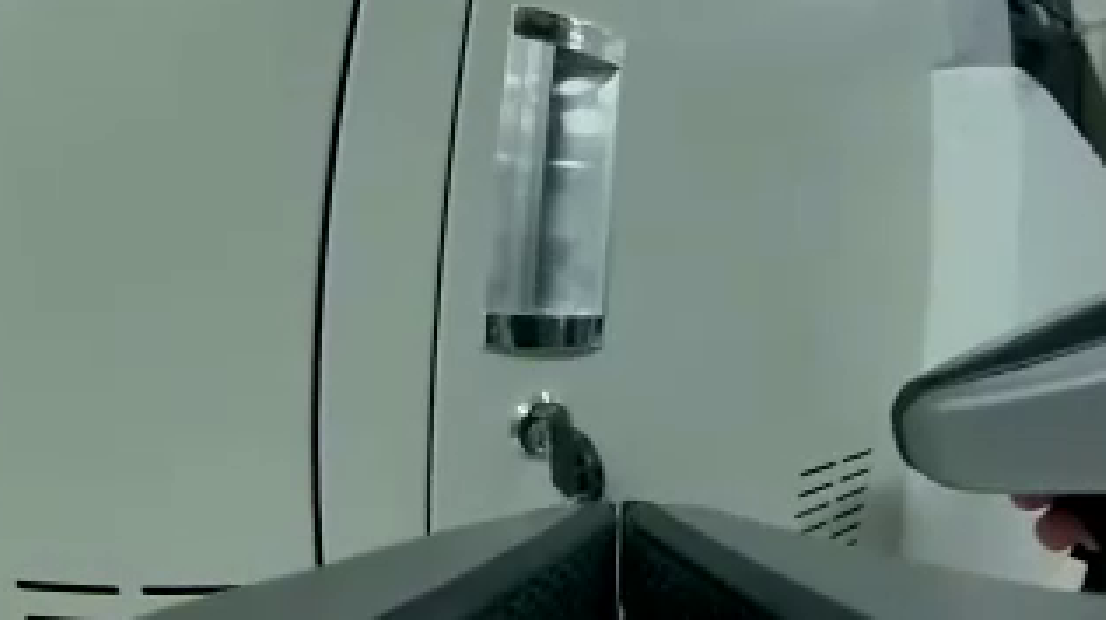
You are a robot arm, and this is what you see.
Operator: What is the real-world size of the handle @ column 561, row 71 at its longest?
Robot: close to 0.108 m
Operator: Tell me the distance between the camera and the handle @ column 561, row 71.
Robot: Roughly 0.163 m from the viewpoint.
